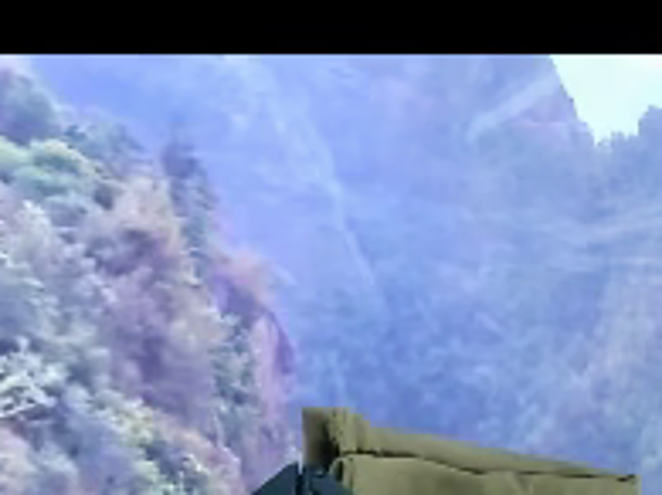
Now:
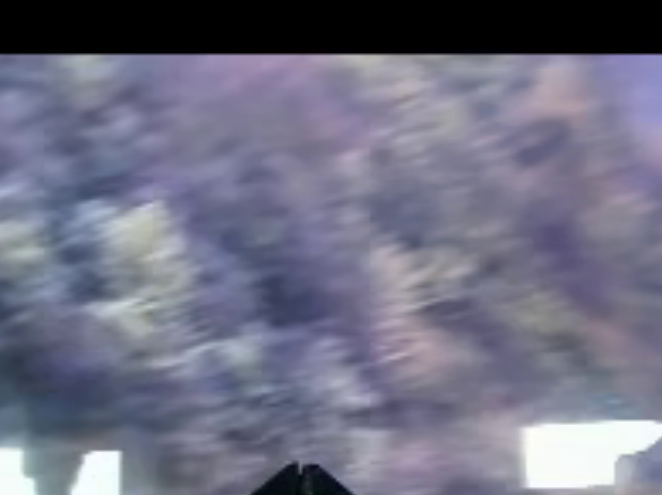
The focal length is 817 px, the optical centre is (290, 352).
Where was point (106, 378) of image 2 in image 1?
out of view
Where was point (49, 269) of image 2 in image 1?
out of view
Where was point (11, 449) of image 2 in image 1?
out of view
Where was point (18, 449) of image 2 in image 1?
out of view
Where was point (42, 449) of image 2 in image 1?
out of view
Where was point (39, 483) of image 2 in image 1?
out of view
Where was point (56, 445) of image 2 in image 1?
out of view
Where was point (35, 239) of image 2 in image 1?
out of view
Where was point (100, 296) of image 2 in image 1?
out of view
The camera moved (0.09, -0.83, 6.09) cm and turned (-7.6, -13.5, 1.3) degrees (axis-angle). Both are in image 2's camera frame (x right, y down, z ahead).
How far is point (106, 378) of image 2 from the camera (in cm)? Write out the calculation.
Match in image 1: out of view, so can't triangulate
Depth ≈ 40.2 cm
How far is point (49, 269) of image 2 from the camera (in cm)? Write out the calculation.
Match in image 1: out of view, so can't triangulate
Depth ≈ 39.4 cm
